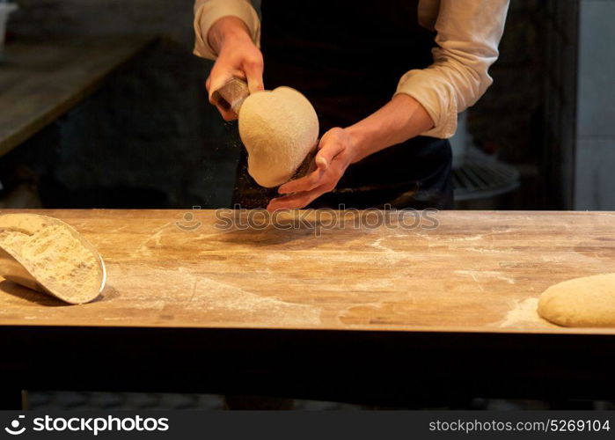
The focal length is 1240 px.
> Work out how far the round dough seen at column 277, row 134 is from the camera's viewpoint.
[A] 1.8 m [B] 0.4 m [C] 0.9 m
[A]
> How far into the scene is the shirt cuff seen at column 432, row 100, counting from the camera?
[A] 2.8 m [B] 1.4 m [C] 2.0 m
[C]
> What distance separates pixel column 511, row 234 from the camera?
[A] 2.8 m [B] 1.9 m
[B]
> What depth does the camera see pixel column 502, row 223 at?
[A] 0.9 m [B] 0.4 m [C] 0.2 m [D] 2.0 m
[D]
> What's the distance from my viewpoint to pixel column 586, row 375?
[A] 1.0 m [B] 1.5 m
[B]
